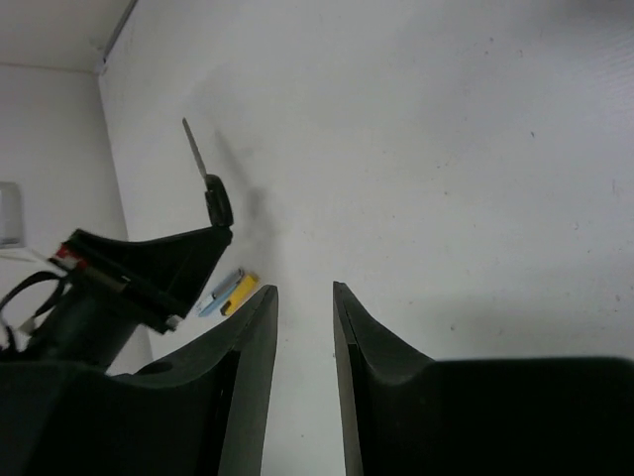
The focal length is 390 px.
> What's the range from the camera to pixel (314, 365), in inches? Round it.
15 in
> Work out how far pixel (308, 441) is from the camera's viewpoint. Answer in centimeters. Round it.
41 cm
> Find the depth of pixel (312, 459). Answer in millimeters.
409 mm
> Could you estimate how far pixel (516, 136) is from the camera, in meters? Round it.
0.21 m
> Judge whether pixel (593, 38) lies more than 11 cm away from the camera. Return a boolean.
true
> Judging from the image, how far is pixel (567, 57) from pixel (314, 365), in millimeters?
311 mm
